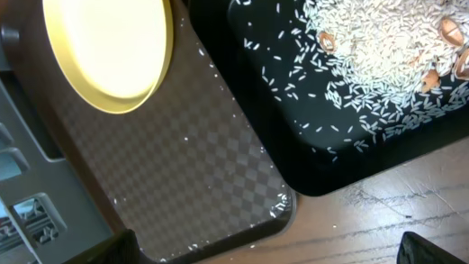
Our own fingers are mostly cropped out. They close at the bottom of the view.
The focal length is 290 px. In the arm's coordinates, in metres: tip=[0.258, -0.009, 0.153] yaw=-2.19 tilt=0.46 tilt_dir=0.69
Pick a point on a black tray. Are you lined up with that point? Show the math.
Black tray: at (316, 176)
Going straight down, the gripper lands at: (353, 136)
Gap right in the image ≈ -0.026 m
Gap up in the image ≈ -0.034 m
Image right, in the arm's axes = (cos(yaw), sin(yaw)) = (cos(-2.19), sin(-2.19)) = (-0.580, -0.814)
Image up, in the arm's axes = (-sin(yaw), cos(yaw)) = (0.814, -0.580)
Move = gap right × image right + gap up × image up = -0.026 × (-0.580, -0.814) + (-0.034) × (0.814, -0.580) = (-0.013, 0.041) m
Goal = tip + move = (0.258, -0.009) + (-0.013, 0.041) = (0.245, 0.032) m
Distance to move = √((-0.013)² + 0.041²) = 0.043 m
Lined up (within 0.02 m)? 0.043 ≥ 0.02, so no
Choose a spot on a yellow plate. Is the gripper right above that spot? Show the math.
Yellow plate: at (108, 23)
Going straight down, the gripper lands at: (353, 136)
Gap right in the image ≈ -0.267 m
Gap up in the image ≈ 0.095 m
Image right, in the arm's axes = (cos(yaw), sin(yaw)) = (cos(-2.19), sin(-2.19)) = (-0.580, -0.814)
Image up, in the arm's axes = (-sin(yaw), cos(yaw)) = (0.814, -0.580)
Move = gap right × image right + gap up × image up = -0.267 × (-0.580, -0.814) + 0.095 × (0.814, -0.580) = (0.232, 0.162) m
Goal = tip + move = (0.258, -0.009) + (0.232, 0.162) = (0.490, 0.153) m
Distance to move = √(0.232² + 0.162²) = 0.283 m
Lined up (within 0.02 m)? 0.283 ≥ 0.02, so no
